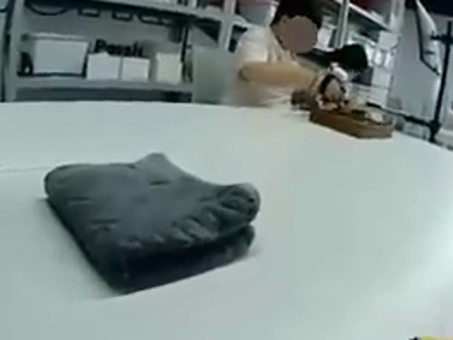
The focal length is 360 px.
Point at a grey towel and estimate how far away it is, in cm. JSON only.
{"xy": [150, 224], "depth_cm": 30.9}
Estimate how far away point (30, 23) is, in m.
2.30
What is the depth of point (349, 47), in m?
2.03
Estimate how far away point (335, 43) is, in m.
3.46
